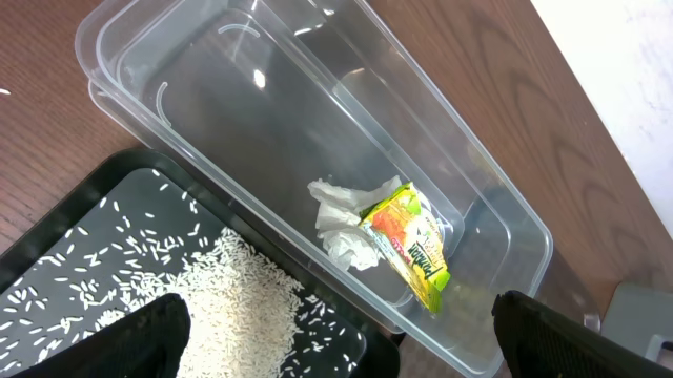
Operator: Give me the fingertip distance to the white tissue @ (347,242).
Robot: roughly 16.7 cm
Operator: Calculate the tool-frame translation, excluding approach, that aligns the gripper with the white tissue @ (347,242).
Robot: right: 0.7 cm and down: 7.9 cm
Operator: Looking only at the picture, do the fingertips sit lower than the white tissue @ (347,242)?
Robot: yes
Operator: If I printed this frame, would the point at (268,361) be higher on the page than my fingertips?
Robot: no
